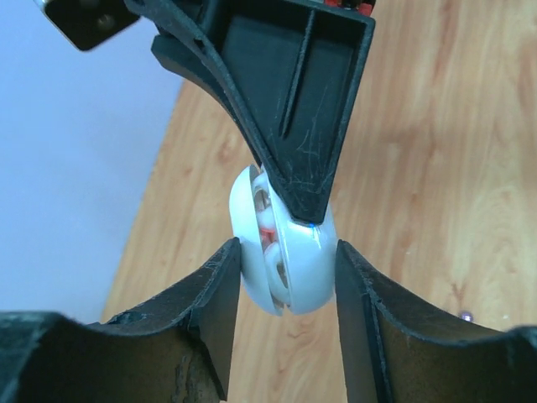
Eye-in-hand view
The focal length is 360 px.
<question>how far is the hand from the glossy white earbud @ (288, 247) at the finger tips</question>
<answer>0.3 cm.</answer>
